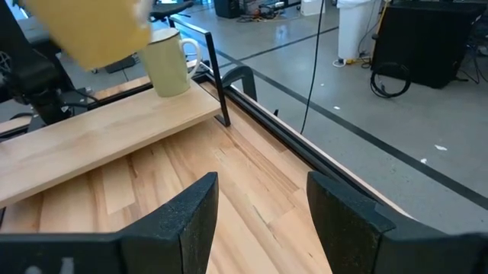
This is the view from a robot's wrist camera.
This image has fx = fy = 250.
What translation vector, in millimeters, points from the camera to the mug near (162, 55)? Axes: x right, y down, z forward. -150, -154, 463
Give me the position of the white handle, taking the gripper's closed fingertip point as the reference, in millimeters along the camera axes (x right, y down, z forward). -107, -190, 325
